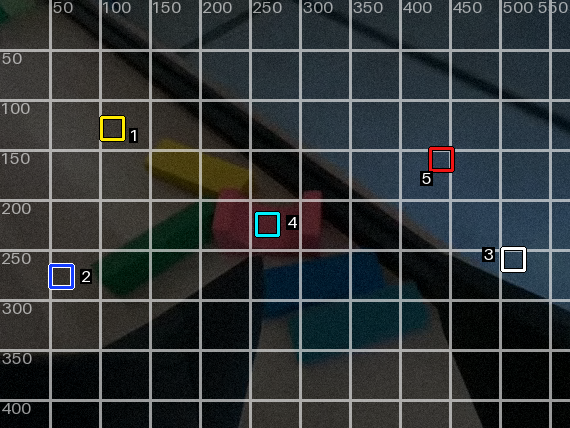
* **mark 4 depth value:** 23.9 cm
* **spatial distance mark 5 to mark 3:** 42.0 cm
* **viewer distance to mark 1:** 32.5 cm
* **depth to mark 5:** 133.7 cm
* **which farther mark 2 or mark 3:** mark 3
